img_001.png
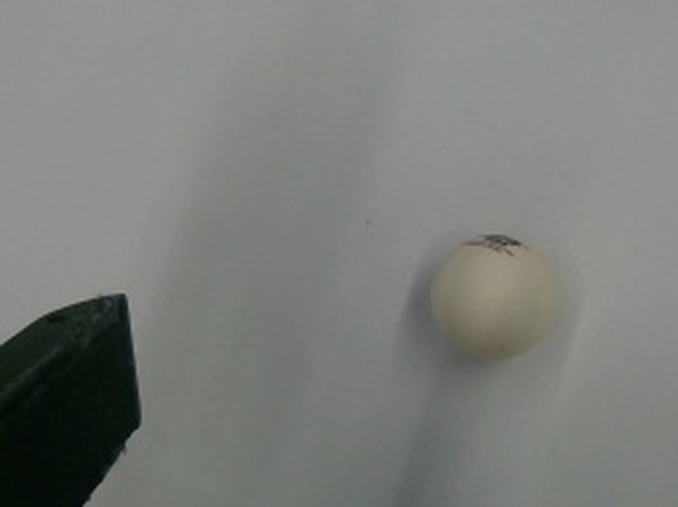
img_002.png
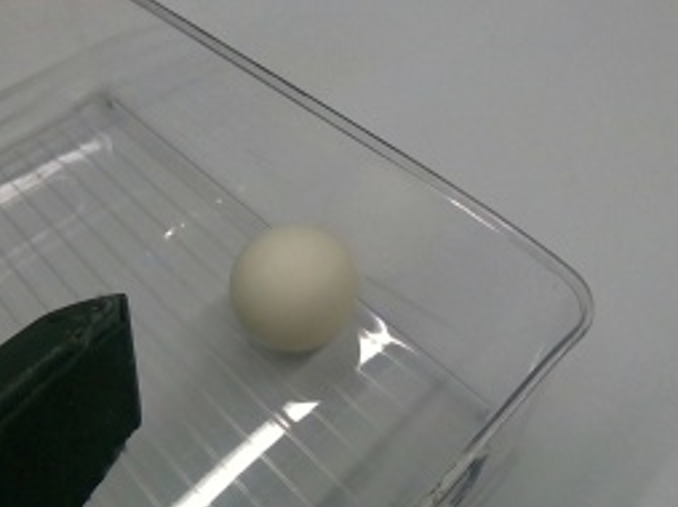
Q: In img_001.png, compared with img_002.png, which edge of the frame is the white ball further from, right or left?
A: Left
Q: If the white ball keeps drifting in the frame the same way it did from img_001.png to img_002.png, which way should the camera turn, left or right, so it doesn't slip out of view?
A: Left
